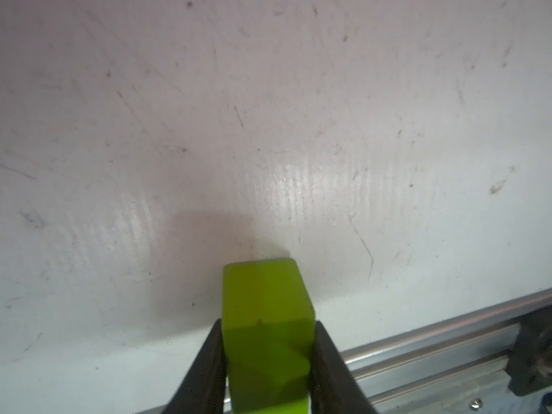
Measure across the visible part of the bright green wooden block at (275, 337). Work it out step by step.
Physical size: about 3.0 cm
Opposite edges: (223, 337), (313, 337)
Apparent size = 313 - 223 = 90 px
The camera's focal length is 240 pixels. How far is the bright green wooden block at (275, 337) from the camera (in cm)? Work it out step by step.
Depth = focal length * physical size / apparent size = 240 * 3.0 / 90 = 8.0 cm
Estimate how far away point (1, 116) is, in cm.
6.6
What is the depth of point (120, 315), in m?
0.096
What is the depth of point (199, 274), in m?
0.097
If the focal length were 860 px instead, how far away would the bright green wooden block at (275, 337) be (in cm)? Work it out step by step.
Depth = focal length * physical size / apparent size = 860 * 3.0 / 90 = 28.7 cm
